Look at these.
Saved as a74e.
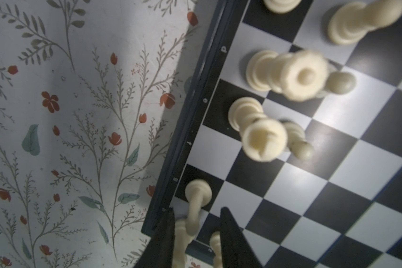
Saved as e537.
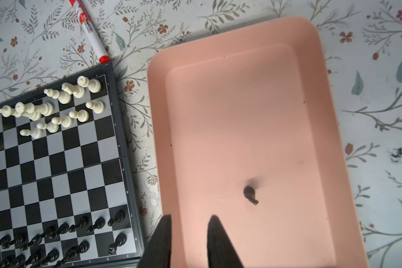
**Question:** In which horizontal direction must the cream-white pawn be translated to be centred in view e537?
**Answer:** right

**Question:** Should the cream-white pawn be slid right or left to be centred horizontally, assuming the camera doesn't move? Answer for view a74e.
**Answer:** left

